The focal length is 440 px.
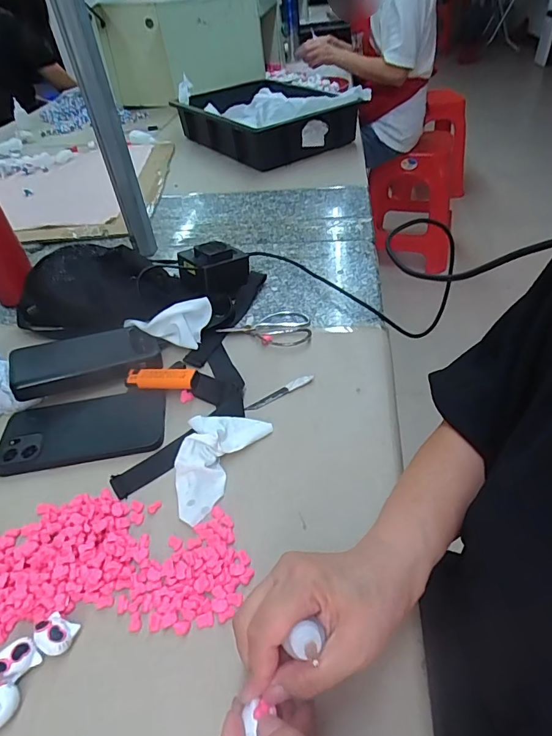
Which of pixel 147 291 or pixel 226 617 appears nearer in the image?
pixel 226 617

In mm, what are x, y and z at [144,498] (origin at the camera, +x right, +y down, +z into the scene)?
(-115, 115, 384)

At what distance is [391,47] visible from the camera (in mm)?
1437

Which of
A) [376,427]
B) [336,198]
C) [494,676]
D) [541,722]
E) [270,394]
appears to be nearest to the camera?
[541,722]

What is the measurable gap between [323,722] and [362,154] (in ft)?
3.717

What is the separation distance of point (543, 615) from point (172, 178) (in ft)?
3.413

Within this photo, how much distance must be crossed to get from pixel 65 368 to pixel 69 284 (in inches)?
6.79

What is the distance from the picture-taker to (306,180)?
1059 mm

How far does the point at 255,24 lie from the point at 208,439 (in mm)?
1582

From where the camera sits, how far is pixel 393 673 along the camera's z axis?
27.9 centimetres

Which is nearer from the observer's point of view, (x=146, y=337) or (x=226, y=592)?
(x=226, y=592)

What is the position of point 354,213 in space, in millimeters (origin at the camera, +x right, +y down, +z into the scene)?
(145, -284, 803)

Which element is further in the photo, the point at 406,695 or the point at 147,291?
the point at 147,291

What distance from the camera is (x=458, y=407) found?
36.0 centimetres

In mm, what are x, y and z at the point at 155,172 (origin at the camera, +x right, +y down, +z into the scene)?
(-290, -471, 1051)

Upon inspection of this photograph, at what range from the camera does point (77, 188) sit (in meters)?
1.065

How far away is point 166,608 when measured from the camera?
0.313 metres

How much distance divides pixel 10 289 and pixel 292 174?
675 mm

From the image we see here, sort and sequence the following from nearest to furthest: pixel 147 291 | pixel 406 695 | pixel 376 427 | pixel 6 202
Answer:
pixel 406 695, pixel 376 427, pixel 147 291, pixel 6 202

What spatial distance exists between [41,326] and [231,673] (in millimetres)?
500

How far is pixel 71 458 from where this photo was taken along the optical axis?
1.388ft

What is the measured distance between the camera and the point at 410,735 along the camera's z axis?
0.258 metres

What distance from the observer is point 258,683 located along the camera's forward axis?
23.5 centimetres
